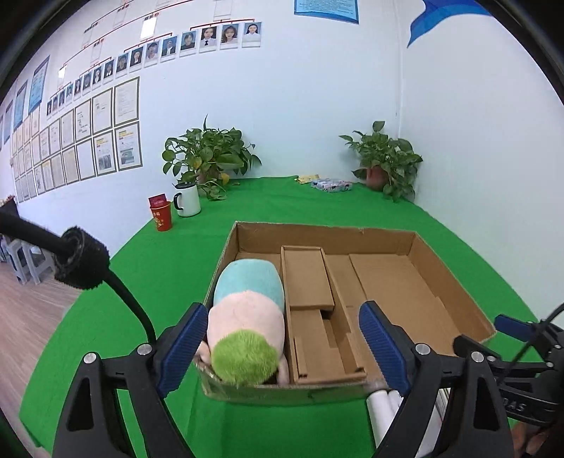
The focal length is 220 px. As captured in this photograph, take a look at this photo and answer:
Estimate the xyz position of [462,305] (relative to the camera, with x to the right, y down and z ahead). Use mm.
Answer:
(358, 119, 304)

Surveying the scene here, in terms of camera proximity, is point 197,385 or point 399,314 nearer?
point 197,385

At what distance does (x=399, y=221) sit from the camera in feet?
2.555

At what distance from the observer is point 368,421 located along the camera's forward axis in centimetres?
20.3

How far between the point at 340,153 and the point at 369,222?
2.183 feet

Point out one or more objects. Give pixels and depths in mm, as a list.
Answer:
- white mug [189, 199]: 738 mm
- folded cardboard insert [307, 278]: 376 mm
- red cup [162, 218]: 647 mm
- packet [331, 185]: 1053 mm
- plush toy [247, 317]: 235 mm
- shallow cardboard box [324, 231]: 510 mm

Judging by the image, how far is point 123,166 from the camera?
3.882 ft

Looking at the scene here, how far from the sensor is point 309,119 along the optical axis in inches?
44.03

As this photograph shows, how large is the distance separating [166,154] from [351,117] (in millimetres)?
1055

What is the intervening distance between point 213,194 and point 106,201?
1.114 metres

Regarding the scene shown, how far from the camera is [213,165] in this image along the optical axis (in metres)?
0.976

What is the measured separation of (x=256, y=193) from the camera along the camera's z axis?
99.8 cm

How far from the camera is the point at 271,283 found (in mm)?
305

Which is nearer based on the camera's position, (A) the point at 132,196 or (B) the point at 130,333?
(B) the point at 130,333

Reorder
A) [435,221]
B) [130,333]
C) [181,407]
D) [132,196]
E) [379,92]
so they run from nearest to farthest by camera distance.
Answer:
[181,407]
[130,333]
[435,221]
[379,92]
[132,196]

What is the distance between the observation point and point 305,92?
3.408 ft

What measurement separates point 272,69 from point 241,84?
0.672 ft

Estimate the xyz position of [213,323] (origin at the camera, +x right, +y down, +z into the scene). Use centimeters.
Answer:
(-8.2, 9.6, 24.4)
